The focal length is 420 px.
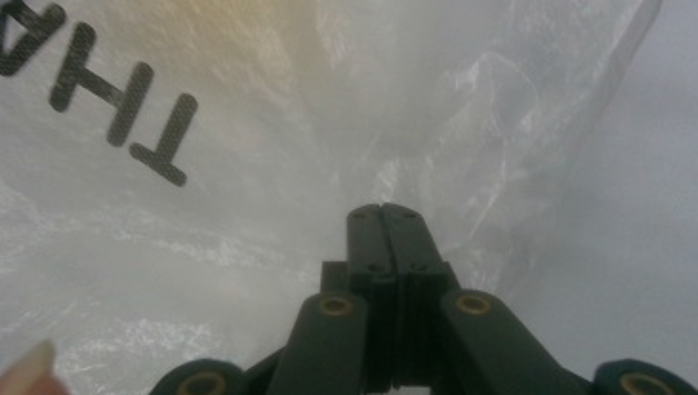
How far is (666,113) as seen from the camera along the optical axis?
0.467ft

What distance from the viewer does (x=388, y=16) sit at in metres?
0.18

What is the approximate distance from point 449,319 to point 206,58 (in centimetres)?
16.0

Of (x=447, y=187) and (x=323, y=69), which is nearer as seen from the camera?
(x=447, y=187)

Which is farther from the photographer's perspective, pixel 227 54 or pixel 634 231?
pixel 227 54

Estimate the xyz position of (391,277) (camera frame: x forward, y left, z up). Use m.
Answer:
(0.080, -0.008, -0.016)

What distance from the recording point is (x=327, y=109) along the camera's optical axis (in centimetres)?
17.2

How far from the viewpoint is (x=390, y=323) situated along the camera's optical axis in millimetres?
79

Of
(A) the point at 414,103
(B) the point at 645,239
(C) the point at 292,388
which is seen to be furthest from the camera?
(A) the point at 414,103

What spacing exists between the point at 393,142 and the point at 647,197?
0.286 feet

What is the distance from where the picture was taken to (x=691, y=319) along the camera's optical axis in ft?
0.39

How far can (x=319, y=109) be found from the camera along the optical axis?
6.79 inches

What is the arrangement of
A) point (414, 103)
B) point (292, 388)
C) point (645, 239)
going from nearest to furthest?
point (292, 388), point (645, 239), point (414, 103)

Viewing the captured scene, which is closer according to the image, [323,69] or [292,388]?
[292,388]

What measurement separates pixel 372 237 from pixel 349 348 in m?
0.04

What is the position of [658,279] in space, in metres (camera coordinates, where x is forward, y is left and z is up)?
(0.124, -0.094, -0.025)

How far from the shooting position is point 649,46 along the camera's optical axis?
0.487ft

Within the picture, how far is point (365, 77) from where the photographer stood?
17.3 cm

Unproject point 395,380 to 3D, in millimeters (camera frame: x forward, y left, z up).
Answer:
(79, -9, -35)

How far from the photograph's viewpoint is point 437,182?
0.15 meters

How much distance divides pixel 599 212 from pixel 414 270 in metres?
0.09

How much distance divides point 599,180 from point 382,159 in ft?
0.25
